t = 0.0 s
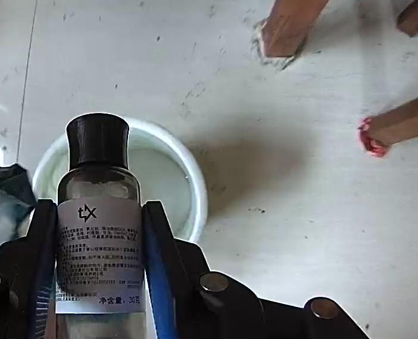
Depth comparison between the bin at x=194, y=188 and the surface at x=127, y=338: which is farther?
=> The bin at x=194, y=188
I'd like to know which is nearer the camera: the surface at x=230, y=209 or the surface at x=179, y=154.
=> The surface at x=179, y=154
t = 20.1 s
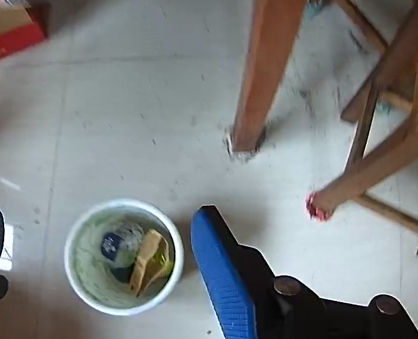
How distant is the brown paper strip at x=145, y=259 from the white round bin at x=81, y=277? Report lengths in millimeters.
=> ~119 millimetres
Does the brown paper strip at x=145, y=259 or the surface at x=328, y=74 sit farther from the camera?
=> The surface at x=328, y=74
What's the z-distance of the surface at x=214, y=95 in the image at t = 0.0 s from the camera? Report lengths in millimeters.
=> ~524 millimetres
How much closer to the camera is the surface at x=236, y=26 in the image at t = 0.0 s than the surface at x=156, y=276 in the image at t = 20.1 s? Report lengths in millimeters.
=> 98 millimetres
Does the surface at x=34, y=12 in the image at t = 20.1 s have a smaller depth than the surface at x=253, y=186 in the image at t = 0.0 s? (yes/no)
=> No
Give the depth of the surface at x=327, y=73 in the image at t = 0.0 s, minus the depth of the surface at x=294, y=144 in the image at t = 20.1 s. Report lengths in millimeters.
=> -223 millimetres
